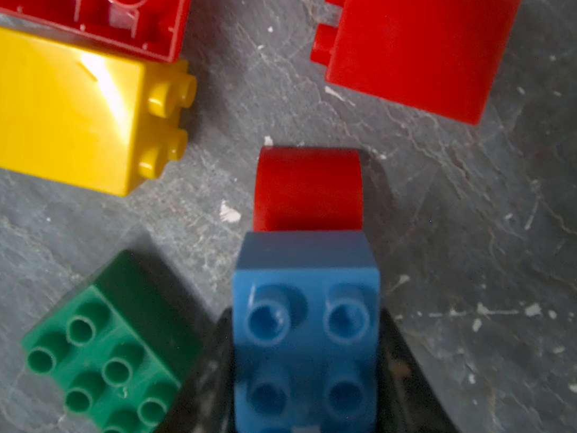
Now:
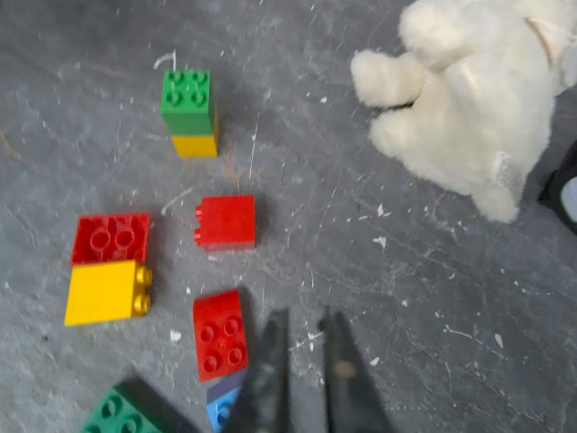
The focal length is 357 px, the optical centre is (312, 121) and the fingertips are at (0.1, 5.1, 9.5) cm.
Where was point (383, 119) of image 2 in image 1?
out of view
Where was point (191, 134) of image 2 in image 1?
out of view
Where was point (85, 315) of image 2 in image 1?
[15, 162]
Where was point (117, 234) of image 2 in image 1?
out of view
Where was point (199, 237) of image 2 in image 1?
[326, 48]
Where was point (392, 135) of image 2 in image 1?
out of view
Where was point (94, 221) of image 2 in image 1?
out of view
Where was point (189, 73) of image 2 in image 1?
out of view
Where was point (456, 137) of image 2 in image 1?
out of view
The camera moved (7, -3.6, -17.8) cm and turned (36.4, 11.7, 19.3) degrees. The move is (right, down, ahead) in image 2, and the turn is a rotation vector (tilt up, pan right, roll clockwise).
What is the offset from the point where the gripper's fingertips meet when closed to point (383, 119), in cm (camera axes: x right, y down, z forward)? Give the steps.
In image 1: out of view, so can't triangulate
Depth by eye ~ 31.8 cm
Right of the camera = (x - centre x) * depth / focal length = (383 - 312) * 31.8 / 357 = 6.3 cm
Down from the camera = (y - centre y) * depth / focal length = (119 - 121) * 31.8 / 357 = -0.2 cm
Offset = (right, down, depth) - fingertips = (6.3, -0.2, 31.8) - (0.1, 5.1, 9.5) = (6.2, -5.3, 22.3) cm
Between the fingers? no
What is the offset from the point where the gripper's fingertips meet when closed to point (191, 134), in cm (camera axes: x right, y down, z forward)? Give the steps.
In image 1: out of view, so can't triangulate
Depth by eye ~ 27.0 cm
Right of the camera = (x - centre x) * depth / focal length = (191 - 312) * 27.0 / 357 = -9.2 cm
Down from the camera = (y - centre y) * depth / focal length = (134 - 121) * 27.0 / 357 = 1.0 cm
Offset = (right, down, depth) - fingertips = (-9.2, 1.0, 27.0) - (0.1, 5.1, 9.5) = (-9.3, -4.1, 17.5) cm
Between the fingers? no
